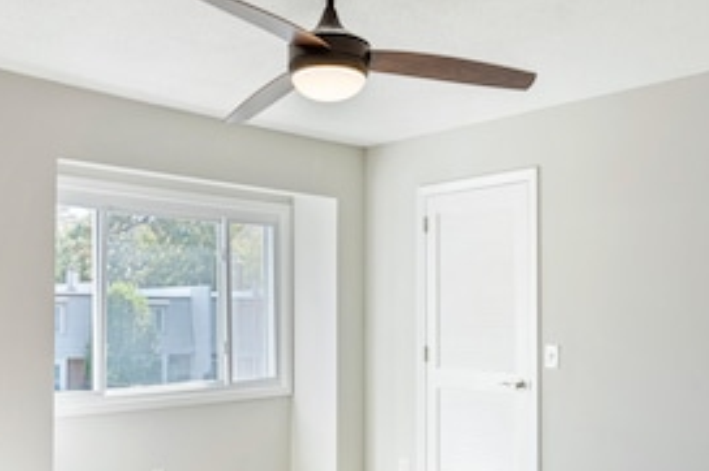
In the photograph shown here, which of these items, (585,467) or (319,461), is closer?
(585,467)

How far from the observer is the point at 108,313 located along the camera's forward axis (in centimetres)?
457

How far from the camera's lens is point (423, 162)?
504cm

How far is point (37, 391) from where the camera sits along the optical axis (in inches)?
144

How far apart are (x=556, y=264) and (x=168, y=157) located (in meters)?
2.15

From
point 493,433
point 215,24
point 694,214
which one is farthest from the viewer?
point 493,433

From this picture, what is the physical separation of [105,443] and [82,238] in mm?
1178

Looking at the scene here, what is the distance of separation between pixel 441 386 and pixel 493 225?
1.03 metres

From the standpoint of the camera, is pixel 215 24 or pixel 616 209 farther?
pixel 616 209

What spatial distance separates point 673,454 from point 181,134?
9.78ft

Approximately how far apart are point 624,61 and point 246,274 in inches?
106

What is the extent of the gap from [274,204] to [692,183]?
2.62 m

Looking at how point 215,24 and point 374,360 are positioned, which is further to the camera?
point 374,360

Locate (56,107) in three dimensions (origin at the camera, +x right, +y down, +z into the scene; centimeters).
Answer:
(-144, -60, 387)

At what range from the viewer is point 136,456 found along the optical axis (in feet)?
14.8

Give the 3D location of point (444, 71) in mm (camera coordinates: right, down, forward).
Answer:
(279, -509, 2634)

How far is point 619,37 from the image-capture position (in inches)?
133

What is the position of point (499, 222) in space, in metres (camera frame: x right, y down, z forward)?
(0.81, -0.06, 4.64)

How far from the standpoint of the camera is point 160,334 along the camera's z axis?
4.82 metres

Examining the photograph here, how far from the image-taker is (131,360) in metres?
4.65

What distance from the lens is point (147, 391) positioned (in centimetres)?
469

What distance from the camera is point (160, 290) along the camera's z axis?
4.84 m

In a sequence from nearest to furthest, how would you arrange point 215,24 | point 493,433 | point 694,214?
point 215,24
point 694,214
point 493,433
